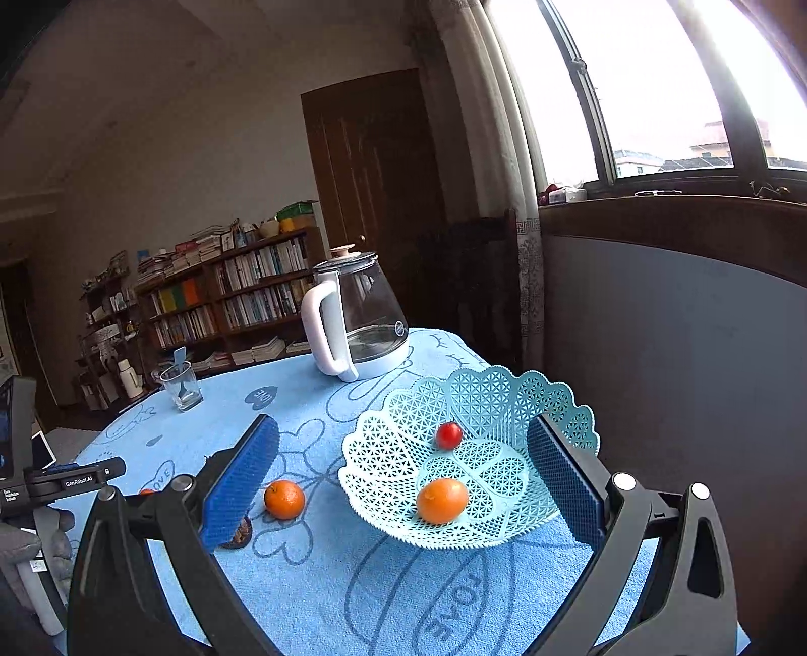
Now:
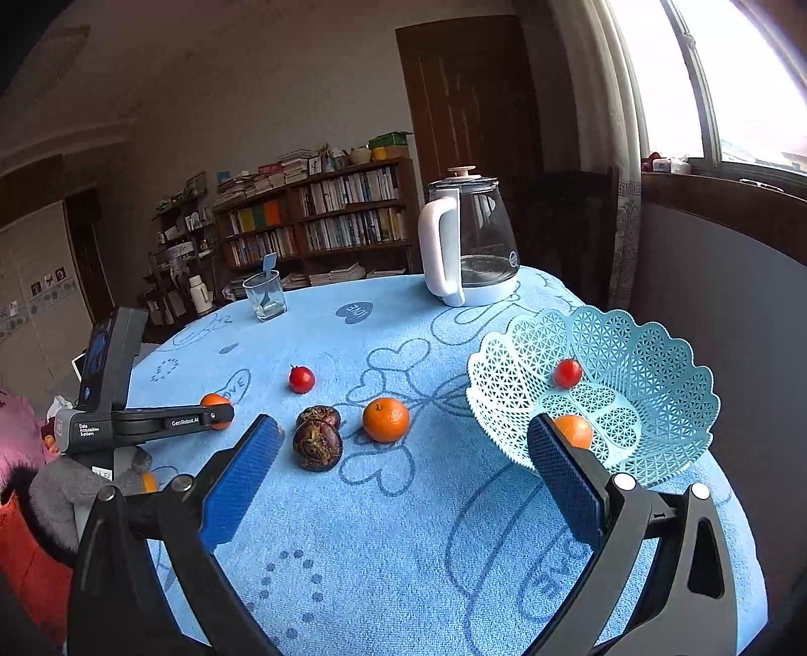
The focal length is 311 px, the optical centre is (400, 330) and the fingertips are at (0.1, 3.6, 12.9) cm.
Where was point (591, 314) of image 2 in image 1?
[468, 375]
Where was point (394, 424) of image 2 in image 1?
[289, 503]
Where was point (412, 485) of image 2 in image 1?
[312, 554]
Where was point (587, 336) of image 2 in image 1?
[466, 396]
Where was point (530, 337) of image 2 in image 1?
[409, 408]
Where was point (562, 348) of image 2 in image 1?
[443, 412]
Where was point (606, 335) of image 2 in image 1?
[485, 392]
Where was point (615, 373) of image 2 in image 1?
[499, 426]
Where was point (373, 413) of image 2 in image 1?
[270, 495]
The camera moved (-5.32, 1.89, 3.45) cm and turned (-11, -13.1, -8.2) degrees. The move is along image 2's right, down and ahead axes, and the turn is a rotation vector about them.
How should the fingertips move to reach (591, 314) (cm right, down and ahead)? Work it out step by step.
Same point in image 1: (468, 375)
Lens distortion: too large to triangulate
Estimated depth ≈ 27.5 cm
Right of the camera ≈ 19.7 cm
Down from the camera ≈ -1.7 cm
From the fingertips = (right, down, depth) - fingertips = (19.7, -1.7, 27.5) - (0.1, 3.6, 12.9) = (19.6, -5.3, 14.6) cm
Between the fingers? no
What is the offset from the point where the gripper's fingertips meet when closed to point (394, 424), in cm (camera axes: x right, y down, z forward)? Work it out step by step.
Same point in image 1: (289, 503)
Lens distortion: too large to triangulate
Estimated depth ≈ 23.8 cm
Right of the camera ≈ -0.4 cm
Down from the camera ≈ 7.4 cm
From the fingertips = (right, down, depth) - fingertips = (-0.4, 7.4, 23.8) - (0.1, 3.6, 12.9) = (-0.5, 3.8, 10.9) cm
Between the fingers? no
